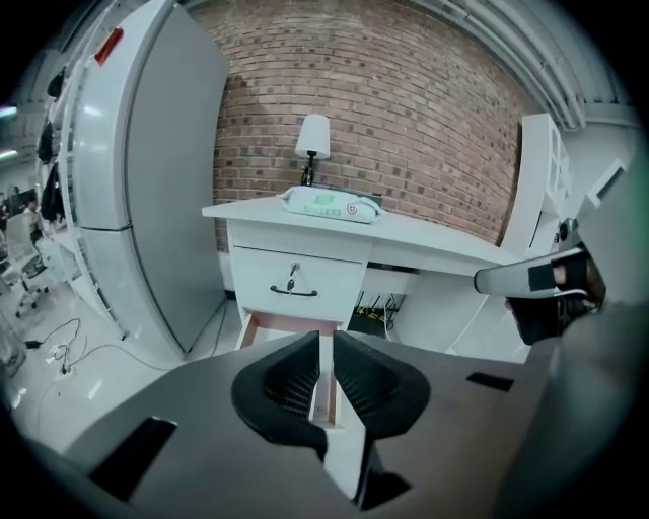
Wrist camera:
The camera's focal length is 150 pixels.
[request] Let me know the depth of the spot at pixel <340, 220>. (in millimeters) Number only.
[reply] 273
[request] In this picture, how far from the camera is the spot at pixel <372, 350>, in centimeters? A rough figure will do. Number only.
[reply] 7
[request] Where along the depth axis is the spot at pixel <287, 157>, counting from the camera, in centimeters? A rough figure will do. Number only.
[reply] 73
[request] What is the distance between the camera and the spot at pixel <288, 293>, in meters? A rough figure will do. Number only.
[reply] 0.36
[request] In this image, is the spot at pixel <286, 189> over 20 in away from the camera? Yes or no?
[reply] Yes.
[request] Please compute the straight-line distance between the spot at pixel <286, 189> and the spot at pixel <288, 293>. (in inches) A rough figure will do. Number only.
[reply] 26
